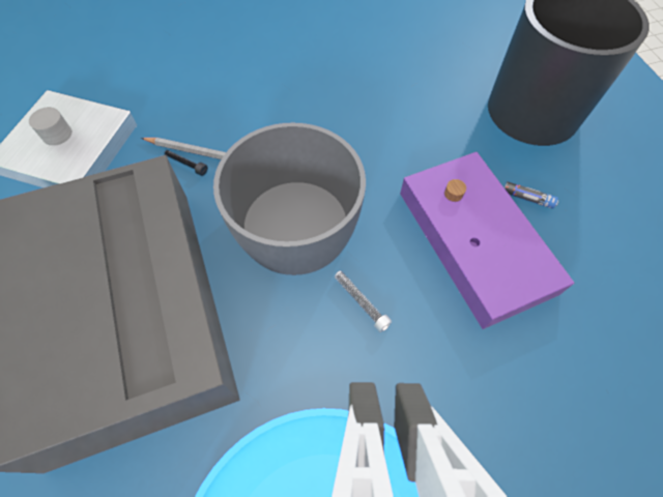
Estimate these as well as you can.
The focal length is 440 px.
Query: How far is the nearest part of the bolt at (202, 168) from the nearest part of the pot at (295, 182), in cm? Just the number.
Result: 4.9
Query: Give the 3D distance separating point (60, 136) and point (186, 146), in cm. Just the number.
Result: 10.5
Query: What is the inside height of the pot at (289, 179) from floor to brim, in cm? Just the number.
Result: 6.1
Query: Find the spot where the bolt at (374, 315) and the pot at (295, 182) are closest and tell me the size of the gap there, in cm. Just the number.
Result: 1.1
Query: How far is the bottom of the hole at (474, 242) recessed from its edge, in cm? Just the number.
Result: 0.7
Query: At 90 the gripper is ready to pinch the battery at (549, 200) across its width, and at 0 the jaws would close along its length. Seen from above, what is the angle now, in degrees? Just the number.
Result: 21
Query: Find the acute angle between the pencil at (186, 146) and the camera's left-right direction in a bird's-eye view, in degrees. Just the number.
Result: 15
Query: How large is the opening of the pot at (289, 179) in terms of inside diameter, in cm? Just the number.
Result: 10.1
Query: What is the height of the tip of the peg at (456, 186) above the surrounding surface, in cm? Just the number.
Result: 1.0
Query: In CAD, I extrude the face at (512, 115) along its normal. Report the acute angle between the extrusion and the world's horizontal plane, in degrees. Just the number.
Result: 2
